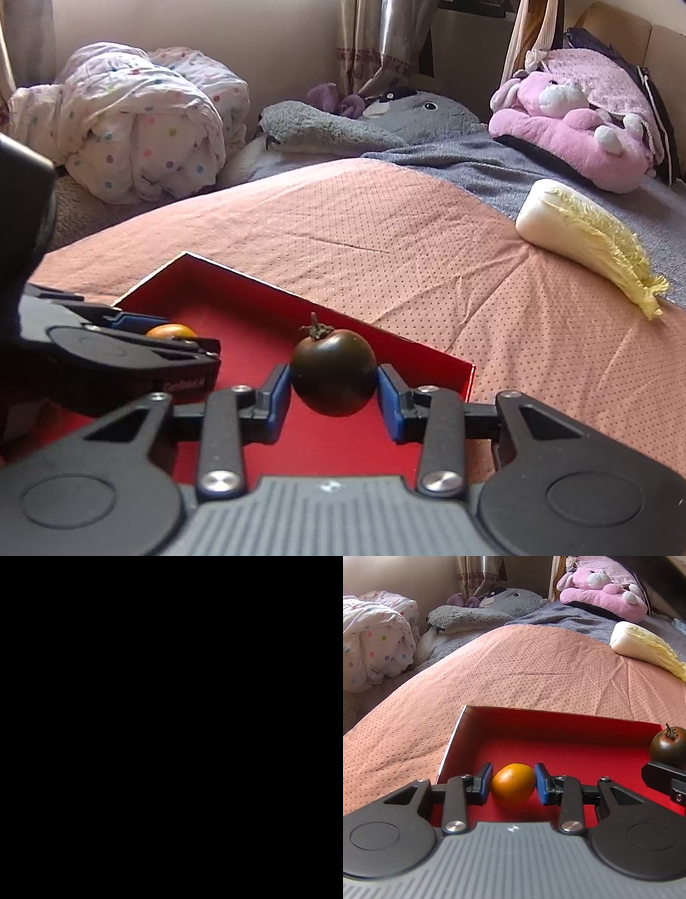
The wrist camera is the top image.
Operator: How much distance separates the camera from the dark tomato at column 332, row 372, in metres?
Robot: 0.128 metres, roughly.
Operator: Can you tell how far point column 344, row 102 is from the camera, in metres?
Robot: Roughly 1.306 metres from the viewpoint.
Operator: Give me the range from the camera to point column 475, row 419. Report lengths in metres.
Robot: Roughly 0.089 metres.
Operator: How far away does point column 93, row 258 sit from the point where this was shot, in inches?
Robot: Estimated at 12.4 inches.
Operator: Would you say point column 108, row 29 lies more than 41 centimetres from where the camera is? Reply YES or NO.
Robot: YES
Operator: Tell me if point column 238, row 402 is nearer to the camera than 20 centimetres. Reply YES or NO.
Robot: YES
